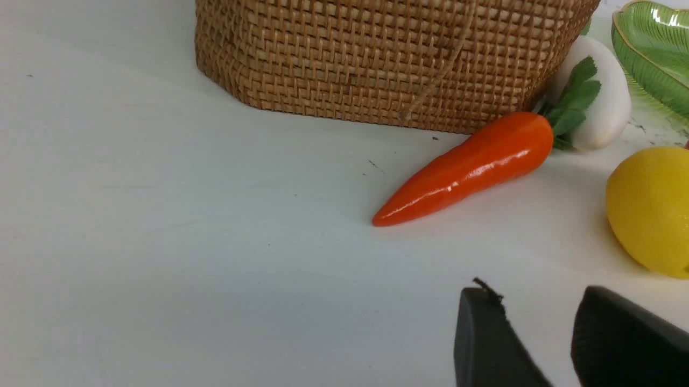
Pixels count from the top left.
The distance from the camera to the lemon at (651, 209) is 26.7 cm.
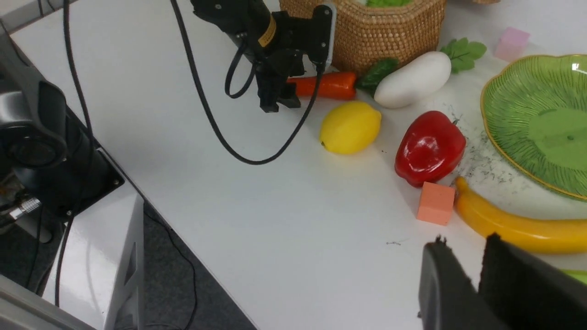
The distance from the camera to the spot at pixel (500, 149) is 51.3 cm.
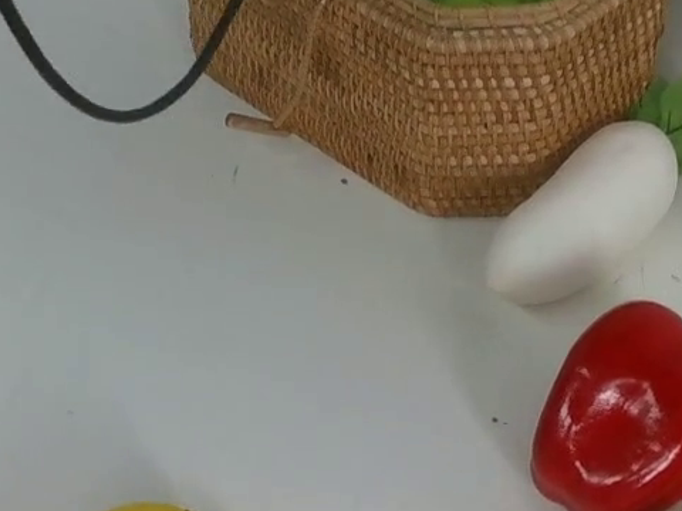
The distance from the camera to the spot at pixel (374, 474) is 57.6 cm.
